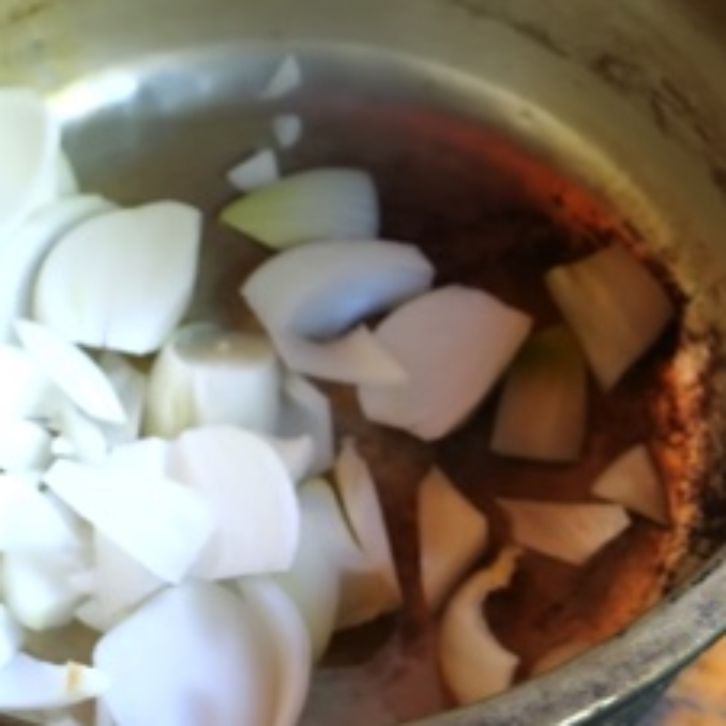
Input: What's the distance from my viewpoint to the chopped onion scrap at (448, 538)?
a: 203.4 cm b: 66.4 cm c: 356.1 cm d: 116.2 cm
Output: d
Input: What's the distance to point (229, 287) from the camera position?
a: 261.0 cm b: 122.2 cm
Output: b
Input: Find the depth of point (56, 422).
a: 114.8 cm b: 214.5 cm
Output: a
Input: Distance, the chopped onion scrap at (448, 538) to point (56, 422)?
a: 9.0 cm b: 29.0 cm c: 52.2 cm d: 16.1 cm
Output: d
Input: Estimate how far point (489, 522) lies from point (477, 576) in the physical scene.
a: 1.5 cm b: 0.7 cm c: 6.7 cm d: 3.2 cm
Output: d
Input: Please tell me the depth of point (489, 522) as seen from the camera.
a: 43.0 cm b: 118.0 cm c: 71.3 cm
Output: b
